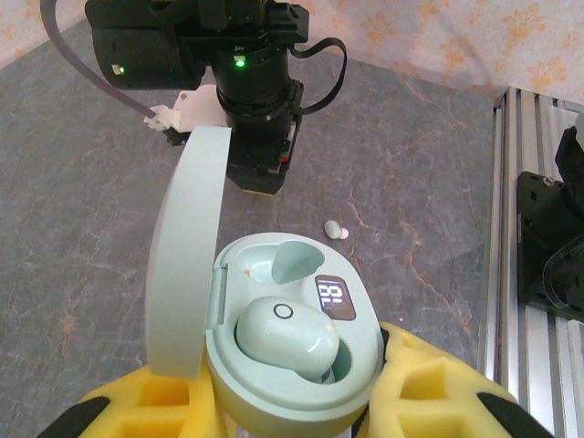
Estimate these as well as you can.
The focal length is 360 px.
longest extent of the seated earbud (mm) = 21
required jaw opening for the seated earbud (mm) = 14
farther item, the charging case vs the empty socket = empty socket
viewer distance to the seated earbud (mm) = 69
Distance (the empty socket located at column 290, row 260, the charging case located at column 292, row 384) (mm) = 47
